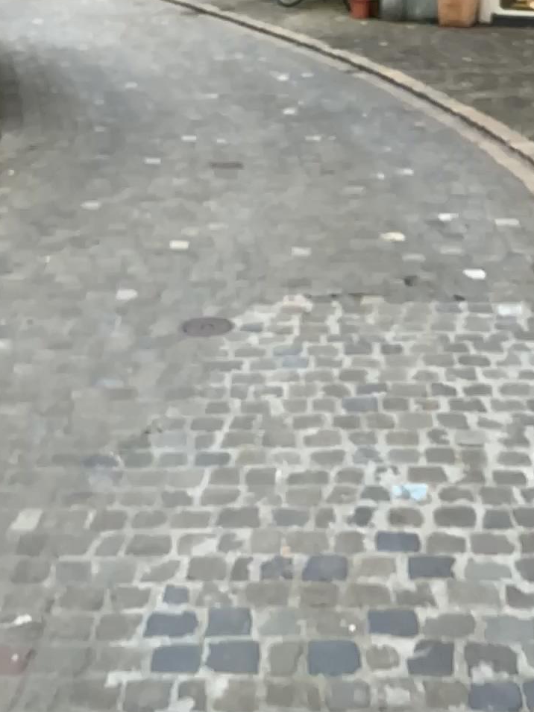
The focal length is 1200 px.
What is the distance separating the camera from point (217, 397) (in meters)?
3.52

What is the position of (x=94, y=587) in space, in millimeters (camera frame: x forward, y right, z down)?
(2633, -363, 483)

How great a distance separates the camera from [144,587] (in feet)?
8.63

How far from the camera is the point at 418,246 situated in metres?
4.89

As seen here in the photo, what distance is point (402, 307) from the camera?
4184 millimetres

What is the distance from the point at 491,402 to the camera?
342cm

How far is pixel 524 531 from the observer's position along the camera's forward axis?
2777mm

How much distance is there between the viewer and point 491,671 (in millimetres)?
2329

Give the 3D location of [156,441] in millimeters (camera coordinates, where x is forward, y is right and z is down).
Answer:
(3259, -295, 225)

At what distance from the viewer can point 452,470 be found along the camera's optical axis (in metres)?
3.06

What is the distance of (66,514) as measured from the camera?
2.91 meters
